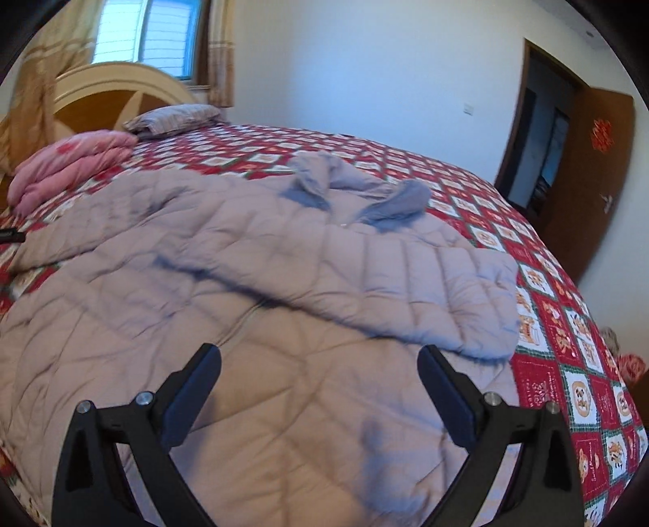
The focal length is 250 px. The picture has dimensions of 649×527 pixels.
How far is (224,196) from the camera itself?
31.9 cm

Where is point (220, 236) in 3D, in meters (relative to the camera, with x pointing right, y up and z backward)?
(-0.099, 0.041, -0.238)

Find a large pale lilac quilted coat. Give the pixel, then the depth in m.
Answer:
[252,284], 0.201 m

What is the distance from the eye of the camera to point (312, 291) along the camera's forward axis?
0.213 meters

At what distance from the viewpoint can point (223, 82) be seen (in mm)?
1410

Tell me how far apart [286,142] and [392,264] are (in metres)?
0.805

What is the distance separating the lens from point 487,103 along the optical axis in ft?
4.399

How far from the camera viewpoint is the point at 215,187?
1.088 ft

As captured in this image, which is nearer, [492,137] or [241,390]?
[241,390]

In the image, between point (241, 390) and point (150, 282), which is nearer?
point (241, 390)

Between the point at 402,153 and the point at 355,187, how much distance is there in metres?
0.820

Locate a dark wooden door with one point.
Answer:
[588, 178]

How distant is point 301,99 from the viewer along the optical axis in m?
1.777

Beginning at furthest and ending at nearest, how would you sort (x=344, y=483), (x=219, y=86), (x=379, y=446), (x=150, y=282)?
(x=219, y=86)
(x=150, y=282)
(x=379, y=446)
(x=344, y=483)

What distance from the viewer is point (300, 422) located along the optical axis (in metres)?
0.134

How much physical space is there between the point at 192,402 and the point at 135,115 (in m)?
1.641

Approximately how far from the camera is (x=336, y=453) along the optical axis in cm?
12.1

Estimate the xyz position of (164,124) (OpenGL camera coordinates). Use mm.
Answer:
(-767, 764, -894)

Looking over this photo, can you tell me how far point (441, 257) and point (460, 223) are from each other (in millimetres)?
256

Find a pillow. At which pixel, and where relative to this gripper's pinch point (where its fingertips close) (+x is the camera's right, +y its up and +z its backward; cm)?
(175, 118), offset (-74.9, 86.7, -81.5)

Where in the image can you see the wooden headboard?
[114, 89]
